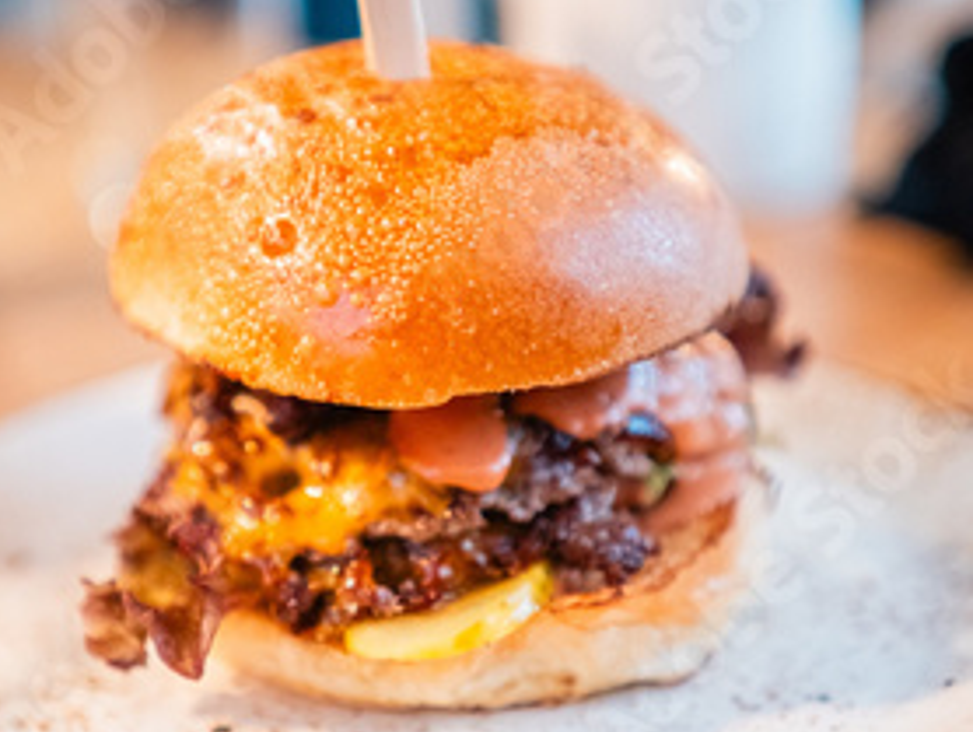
How far does the glossy bun crust located at (421, 232) extend at its longest in meters? 0.100 m
Check whether the burger located at (435, 387) measures more than 0.06 m from side to side. Return a boolean. True
How far is the glossy bun crust located at (421, 232) from me, looking through this camera in meters? 0.378 m
